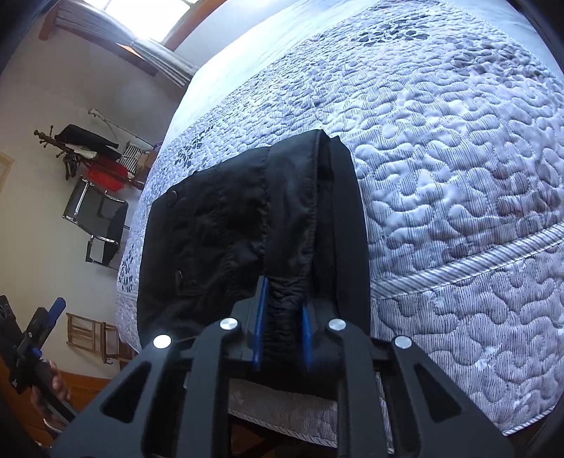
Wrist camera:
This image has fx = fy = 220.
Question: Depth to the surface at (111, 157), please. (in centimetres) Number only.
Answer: 157

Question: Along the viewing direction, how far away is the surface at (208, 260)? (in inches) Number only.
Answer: 7

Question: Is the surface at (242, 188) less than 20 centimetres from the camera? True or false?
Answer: true

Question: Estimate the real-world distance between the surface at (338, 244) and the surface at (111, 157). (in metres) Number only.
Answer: 2.36

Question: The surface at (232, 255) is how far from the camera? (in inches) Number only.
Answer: 6

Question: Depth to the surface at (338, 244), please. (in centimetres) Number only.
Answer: 14

